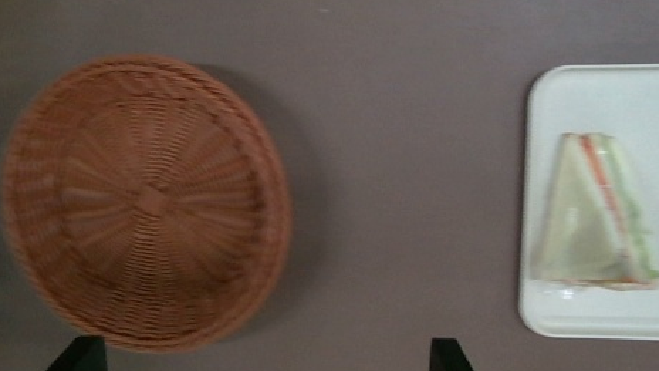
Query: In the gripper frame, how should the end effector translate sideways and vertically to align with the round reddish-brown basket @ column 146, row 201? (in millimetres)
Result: Left by 157 mm; down by 47 mm
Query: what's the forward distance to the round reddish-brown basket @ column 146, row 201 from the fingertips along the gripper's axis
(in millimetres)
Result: 403 mm
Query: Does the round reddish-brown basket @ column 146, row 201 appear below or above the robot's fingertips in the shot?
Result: Above
